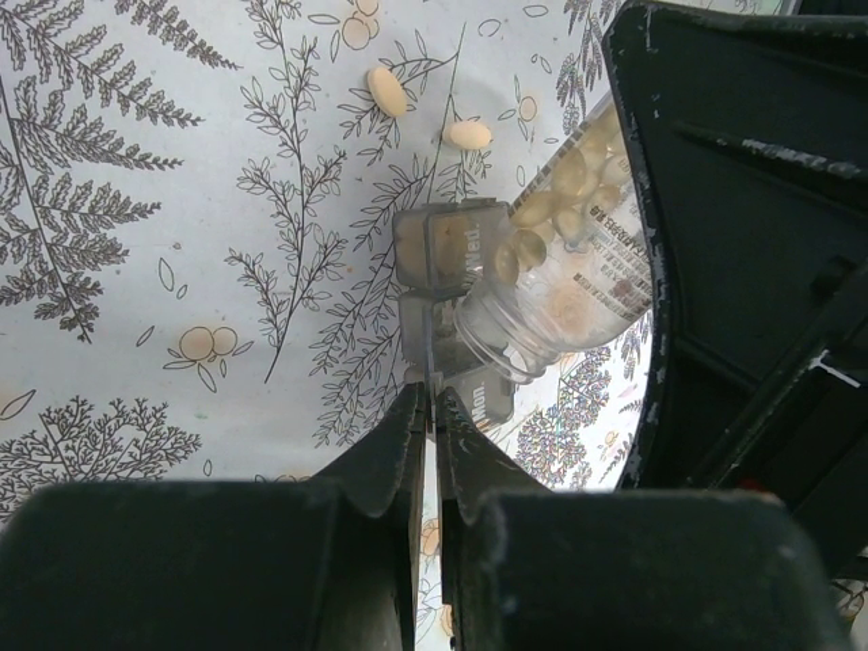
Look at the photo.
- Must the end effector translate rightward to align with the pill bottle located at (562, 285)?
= Yes.
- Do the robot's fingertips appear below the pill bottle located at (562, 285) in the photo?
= Yes.
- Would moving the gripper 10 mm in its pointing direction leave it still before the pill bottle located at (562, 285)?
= Yes.
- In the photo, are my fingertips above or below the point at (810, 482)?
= Above.
